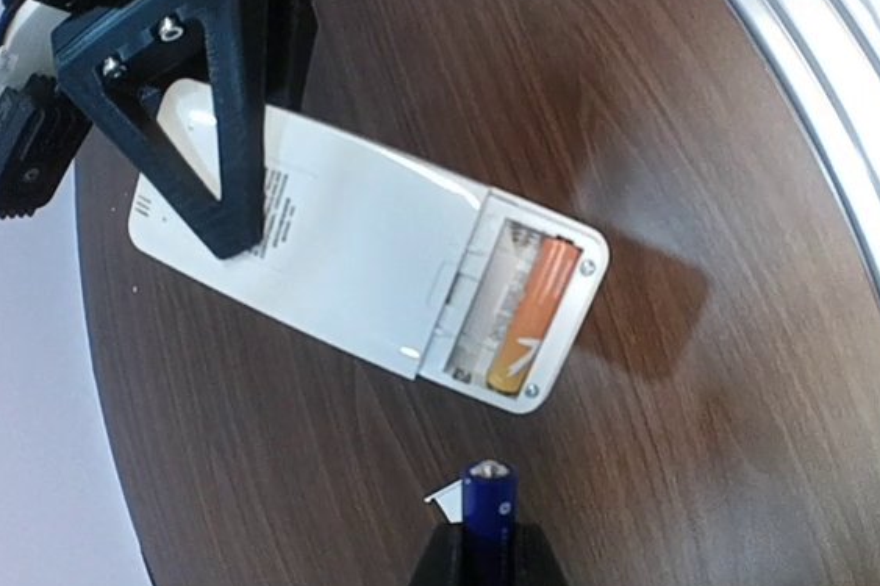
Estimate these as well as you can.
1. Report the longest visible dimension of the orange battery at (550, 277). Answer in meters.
0.043 m
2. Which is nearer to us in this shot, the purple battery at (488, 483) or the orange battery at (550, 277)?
the purple battery
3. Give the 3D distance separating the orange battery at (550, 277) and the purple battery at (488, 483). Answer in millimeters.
61 mm
